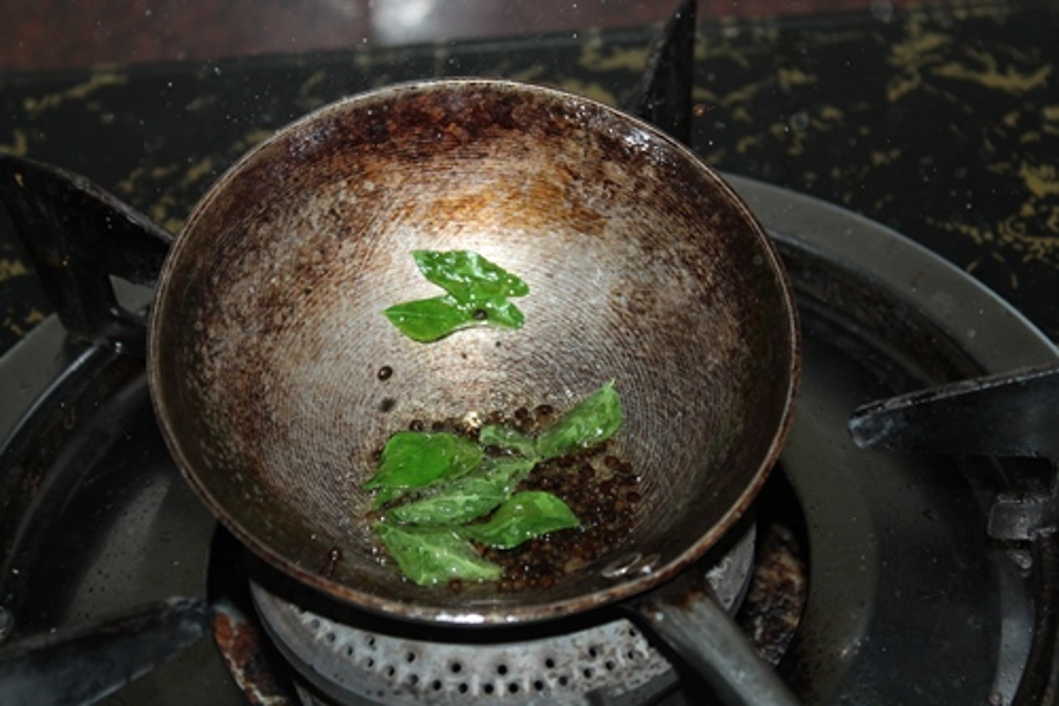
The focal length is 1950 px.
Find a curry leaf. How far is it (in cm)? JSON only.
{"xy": [467, 495], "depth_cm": 43.2}
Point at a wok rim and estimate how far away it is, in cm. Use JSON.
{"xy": [503, 607], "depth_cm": 37.3}
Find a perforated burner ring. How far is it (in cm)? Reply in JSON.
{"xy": [483, 664], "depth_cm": 41.7}
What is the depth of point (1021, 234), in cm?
54.3
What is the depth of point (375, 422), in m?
0.46
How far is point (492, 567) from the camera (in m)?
0.41
